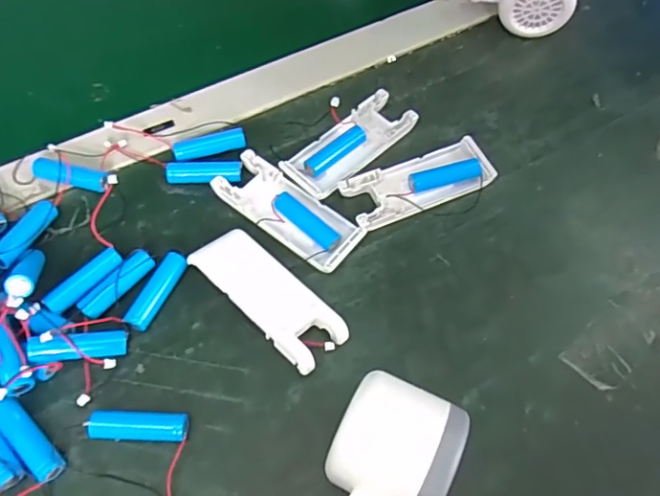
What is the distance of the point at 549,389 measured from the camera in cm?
30.9

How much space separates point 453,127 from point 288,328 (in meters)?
0.205

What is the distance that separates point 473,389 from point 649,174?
0.707 feet

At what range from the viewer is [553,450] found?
29.1 cm

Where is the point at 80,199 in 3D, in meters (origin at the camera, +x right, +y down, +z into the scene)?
(-0.169, -0.033, 0.363)

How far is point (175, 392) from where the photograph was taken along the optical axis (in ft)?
0.997

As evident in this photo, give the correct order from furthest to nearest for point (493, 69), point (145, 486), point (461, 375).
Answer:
point (493, 69), point (461, 375), point (145, 486)

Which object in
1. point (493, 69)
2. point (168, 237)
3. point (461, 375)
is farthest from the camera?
point (493, 69)

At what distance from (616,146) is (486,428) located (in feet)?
0.788

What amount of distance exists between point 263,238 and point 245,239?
0.040 ft

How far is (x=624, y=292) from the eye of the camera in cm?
33.9

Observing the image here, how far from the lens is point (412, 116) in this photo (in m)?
0.395

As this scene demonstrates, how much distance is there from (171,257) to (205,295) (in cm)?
3.1

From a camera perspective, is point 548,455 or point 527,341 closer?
point 548,455

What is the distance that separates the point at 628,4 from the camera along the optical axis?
0.476 metres

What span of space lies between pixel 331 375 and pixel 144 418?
0.344 ft

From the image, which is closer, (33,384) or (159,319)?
(33,384)

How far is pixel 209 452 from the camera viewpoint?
0.952 ft

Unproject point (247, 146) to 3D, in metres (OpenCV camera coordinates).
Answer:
(-0.059, -0.073, 0.381)

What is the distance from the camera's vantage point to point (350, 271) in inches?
13.60

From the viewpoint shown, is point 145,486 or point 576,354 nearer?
point 145,486

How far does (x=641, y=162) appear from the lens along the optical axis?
393 mm

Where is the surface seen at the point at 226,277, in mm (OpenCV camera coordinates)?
(-63, 18, 326)
